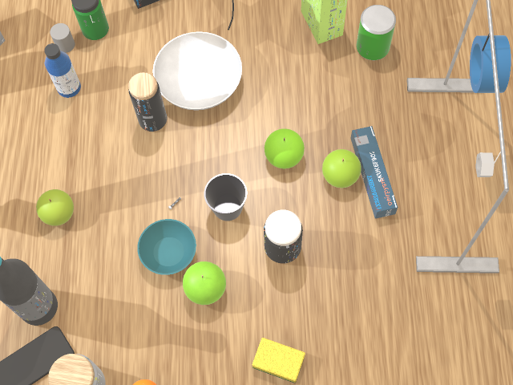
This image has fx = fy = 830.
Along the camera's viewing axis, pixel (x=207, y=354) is 1.59 meters out.
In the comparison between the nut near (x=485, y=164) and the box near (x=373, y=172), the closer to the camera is the nut.
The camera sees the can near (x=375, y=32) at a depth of 1.73 meters.
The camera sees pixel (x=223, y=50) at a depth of 1.82 meters.
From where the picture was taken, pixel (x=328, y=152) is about 1.74 meters away.
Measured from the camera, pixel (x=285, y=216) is 1.56 meters away.
